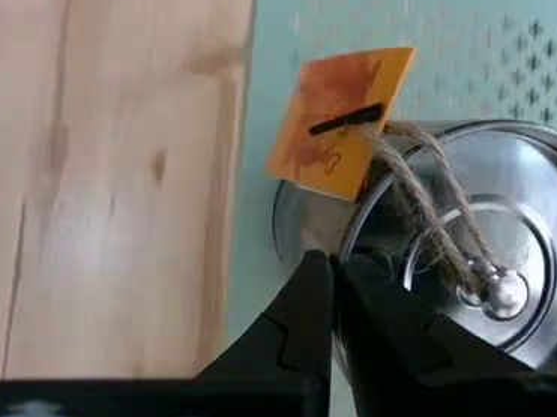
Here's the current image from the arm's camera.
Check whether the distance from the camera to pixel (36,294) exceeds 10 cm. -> Yes
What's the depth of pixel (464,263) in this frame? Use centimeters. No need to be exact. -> It's 12 cm away.
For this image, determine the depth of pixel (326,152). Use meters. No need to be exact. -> Estimated at 0.13 m.
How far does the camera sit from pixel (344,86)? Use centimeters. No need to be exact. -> The camera is 13 cm from pixel (344,86).
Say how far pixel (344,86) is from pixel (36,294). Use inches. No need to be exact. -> I'd say 11 in.
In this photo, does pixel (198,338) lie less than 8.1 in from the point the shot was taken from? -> No
